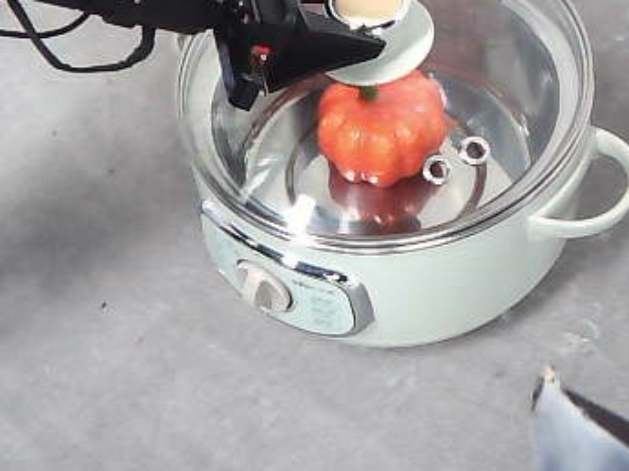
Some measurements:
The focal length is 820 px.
Input: Does the pumpkin @ 381,132 lie left or right of the jaws?
Output: Right.
Input: Depth estimate for the pumpkin @ 381,132, please. Measure in cm.
Output: 50.6 cm.
Input: How far from the tips of my gripper is the pot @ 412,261? Measure in cm.
Output: 31.0 cm.
